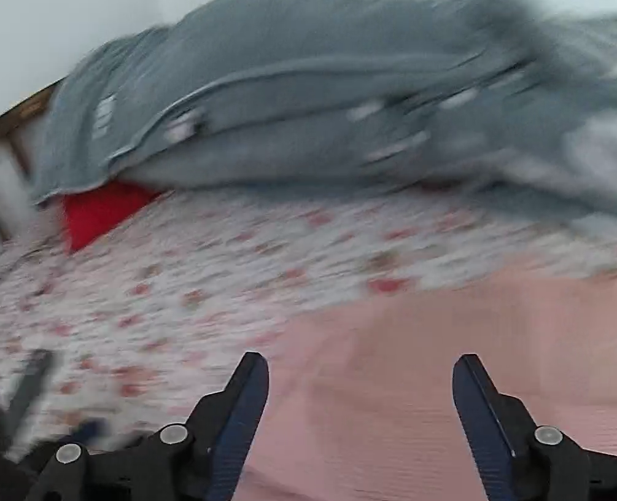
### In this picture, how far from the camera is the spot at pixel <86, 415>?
The depth is 29.2 cm.

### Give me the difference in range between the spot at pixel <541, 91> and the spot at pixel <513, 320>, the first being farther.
Just about 4.8 cm.

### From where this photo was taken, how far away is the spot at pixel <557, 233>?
Depth: 30.6 cm.

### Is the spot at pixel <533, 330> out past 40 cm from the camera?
No.

